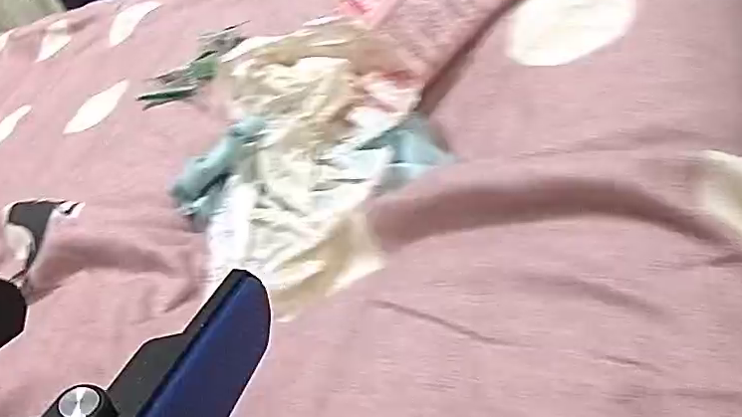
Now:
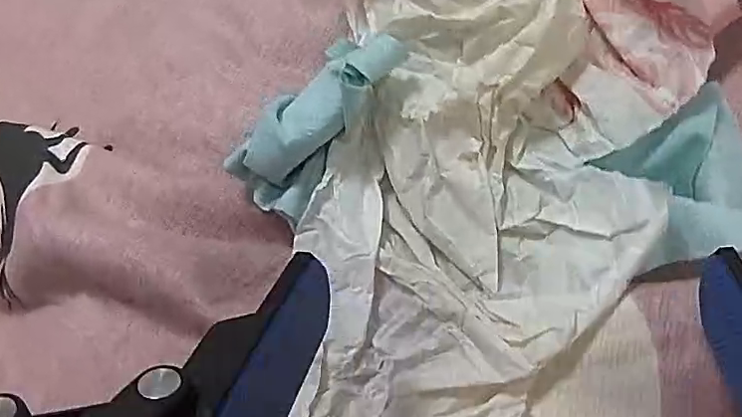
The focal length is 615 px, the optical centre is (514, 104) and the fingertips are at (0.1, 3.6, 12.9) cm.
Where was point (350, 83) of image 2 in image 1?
[235, 138]
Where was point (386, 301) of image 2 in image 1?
[256, 233]
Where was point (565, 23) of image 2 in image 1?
[341, 84]
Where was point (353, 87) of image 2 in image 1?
[237, 140]
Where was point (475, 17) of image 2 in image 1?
[300, 91]
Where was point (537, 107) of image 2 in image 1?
[331, 128]
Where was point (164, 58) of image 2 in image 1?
[123, 161]
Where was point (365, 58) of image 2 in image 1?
[243, 125]
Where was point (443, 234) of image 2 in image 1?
[284, 195]
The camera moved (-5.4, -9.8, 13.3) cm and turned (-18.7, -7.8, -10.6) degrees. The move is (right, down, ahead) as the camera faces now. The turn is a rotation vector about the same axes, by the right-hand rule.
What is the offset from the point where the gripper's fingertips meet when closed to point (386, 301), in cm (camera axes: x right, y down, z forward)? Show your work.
Same point in image 1: (256, 233)
Lens distortion: noticeable, but triangulation still works here
Without the rotation = (256, 233) rotated by (18.7, 7.8, 10.6) degrees = (350, -10)
Shift in y = -10 − 301 = -311 px
Pixels from centre = -10 − 104 = -114 px
Depth = (focal length × move down − pixels from centre × move ahead) ÷ shift = (615 × (-9.8) − (-114) × 13.3) ÷ (-311) = (-6027 − (-1516.2)) ÷ (-311) = -4510.8 ÷ (-311) = 14.5 cm
Right of the camera ≈ -3.2 cm
Down from the camera ≈ 4.9 cm
From the fingertips = (right, down, depth) − fingertips = (-3.2, 4.9, 14.5) − (0.1, 3.6, 12.9) = (-3.3, 1.3, 1.6) cm
Would the fingertips close on that exact spot? maybe
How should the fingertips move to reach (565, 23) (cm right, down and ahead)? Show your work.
Same point in image 1: (341, 84)
Lens distortion: small
Without the rotation = (341, 84) rotated by (18.7, 7.8, 10.6) degrees = (446, -148)
Shift in y = -148 − 23 = -171 px
Pixels from centre = -148 − 104 = -252 px
Depth = (focal length × move down − pixels from centre × move ahead) ÷ shift = (615 × (-9.8) − (-252) × 13.3) ÷ (-171) = (-6027 − (-3351.6)) ÷ (-171) = -2675.4 ÷ (-171) = 15.6 cm
Right of the camera = (x − centre x) × depth ÷ focal length = (565 − 514) × 15.6 ÷ 615 = 1.3 cm
Down from the camera = (y − centre y) × depth ÷ focal length = (23 − 104) × 15.6 ÷ 615 = -2.1 cm
From the fingertips = (right, down, depth) − fingertips = (1.3, -2.1, 15.6) − (0.1, 3.6, 12.9) = (1.2, -5.7, 2.7) cm
Would the fingertips close on that exact spot? no
